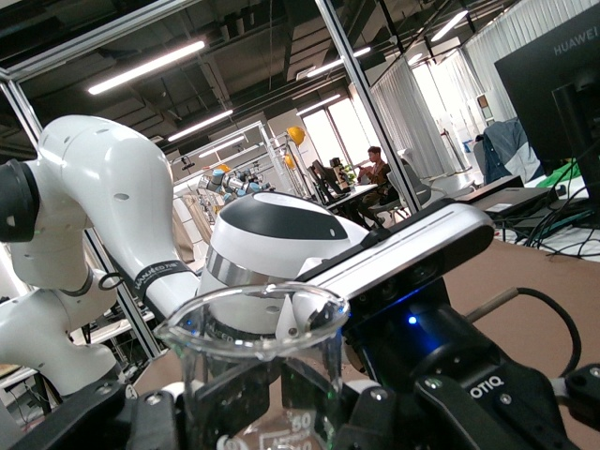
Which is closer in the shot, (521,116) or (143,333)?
(521,116)

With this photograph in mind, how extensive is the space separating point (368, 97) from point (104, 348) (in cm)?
114.8

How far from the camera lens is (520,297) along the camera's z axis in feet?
2.257

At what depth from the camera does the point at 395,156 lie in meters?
1.368

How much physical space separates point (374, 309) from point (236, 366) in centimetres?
12.4

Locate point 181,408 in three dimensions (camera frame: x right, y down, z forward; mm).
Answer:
(-36, 55, 109)

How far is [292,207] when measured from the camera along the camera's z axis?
0.944 feet

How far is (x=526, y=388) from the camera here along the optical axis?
0.590ft

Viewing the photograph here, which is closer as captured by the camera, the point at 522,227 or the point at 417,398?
the point at 417,398

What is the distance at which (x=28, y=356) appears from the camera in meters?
0.630

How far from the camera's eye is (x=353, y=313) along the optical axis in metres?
0.198

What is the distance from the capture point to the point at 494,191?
1.335 metres

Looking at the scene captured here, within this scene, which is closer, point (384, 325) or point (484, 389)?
point (484, 389)

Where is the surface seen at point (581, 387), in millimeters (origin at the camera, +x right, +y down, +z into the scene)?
(131, 76, 169)

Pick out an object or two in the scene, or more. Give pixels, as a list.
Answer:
- glass cup [259,362]

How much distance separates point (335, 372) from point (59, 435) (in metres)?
0.070

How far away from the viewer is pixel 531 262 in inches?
31.29

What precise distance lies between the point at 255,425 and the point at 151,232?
13.61 inches
